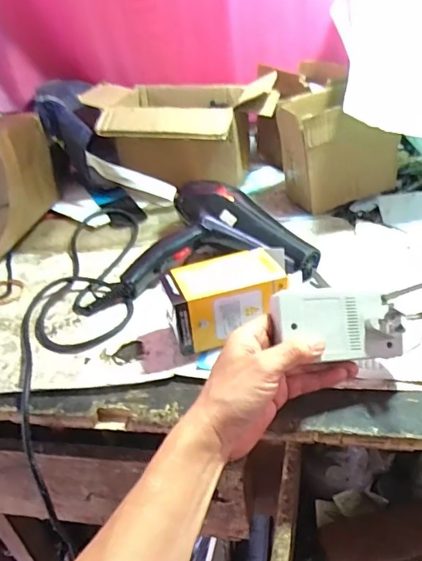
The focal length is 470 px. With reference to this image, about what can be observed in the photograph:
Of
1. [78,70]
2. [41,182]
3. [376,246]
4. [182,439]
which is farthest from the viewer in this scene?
[78,70]

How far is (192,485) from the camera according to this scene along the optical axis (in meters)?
0.328

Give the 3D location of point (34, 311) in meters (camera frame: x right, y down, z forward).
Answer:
(-0.217, 0.039, 0.584)

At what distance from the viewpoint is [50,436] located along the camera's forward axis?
564 millimetres

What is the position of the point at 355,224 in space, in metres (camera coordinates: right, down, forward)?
(0.204, -0.079, 0.659)

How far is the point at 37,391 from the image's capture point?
0.460 m

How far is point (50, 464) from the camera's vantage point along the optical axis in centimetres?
50.2

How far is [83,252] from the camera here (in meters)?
0.698

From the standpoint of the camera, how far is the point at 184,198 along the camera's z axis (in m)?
0.676

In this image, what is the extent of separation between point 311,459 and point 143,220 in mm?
435

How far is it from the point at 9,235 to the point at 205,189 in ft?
0.900

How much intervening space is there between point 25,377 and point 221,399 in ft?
0.758

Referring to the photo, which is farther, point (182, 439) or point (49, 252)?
point (49, 252)

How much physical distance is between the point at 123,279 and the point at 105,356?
114 millimetres

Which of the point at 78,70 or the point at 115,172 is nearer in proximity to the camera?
the point at 115,172

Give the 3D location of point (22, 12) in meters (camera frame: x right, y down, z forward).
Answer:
(-0.334, -0.475, 0.856)

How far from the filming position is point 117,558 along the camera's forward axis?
283 mm

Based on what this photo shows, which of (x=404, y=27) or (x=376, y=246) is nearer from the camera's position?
(x=376, y=246)

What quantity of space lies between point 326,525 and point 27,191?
574mm

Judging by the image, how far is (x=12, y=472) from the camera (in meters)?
0.526

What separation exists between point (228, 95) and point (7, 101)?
434 mm

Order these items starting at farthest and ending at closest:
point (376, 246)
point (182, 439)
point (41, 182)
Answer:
point (41, 182), point (376, 246), point (182, 439)

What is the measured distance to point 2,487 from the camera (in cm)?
54.2
